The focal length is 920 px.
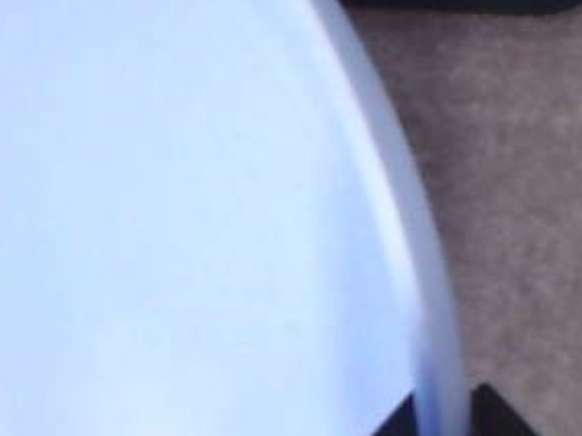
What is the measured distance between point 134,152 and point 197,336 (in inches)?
1.31

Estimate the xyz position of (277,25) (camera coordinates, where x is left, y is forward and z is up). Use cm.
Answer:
(0.2, 12.8, 2.6)

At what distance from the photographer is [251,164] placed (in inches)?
5.57

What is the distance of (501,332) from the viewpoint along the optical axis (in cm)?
20.4

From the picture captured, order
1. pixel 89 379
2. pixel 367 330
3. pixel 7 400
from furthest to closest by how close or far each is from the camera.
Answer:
1. pixel 7 400
2. pixel 89 379
3. pixel 367 330

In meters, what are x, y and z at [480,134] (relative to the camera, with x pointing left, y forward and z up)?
(-0.044, 0.211, 0.019)

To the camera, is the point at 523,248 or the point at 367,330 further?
the point at 523,248

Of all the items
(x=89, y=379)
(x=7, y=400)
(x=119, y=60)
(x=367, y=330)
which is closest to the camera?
(x=367, y=330)

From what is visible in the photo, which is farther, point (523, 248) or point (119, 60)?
point (523, 248)

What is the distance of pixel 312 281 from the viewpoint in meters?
0.136

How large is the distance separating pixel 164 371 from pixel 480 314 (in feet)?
0.240

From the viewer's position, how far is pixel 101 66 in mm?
166

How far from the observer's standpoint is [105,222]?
0.177m

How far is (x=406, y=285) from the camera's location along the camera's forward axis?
0.094 metres

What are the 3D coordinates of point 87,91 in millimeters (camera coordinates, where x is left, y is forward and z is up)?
(35, 171, 22)

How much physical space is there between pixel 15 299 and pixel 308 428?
3.52 inches

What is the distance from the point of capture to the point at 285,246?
139 millimetres

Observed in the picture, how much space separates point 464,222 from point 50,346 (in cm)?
9.2

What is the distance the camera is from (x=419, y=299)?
0.310 ft

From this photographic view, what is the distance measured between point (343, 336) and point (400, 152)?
0.044 metres

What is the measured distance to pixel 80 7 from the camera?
0.539 ft

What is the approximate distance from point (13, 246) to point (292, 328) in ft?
0.277
